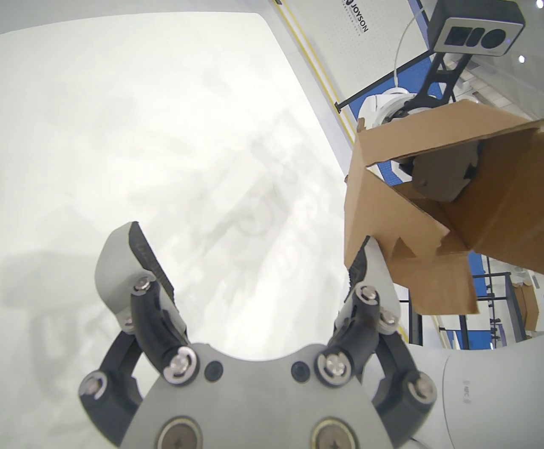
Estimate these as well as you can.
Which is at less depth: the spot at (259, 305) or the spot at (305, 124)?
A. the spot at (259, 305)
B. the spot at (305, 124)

A. the spot at (259, 305)

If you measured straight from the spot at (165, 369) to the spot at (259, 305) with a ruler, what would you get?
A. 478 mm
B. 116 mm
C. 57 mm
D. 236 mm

D. 236 mm

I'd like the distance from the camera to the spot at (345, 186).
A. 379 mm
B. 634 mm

B. 634 mm

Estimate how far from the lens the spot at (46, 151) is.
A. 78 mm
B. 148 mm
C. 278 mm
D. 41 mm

B. 148 mm

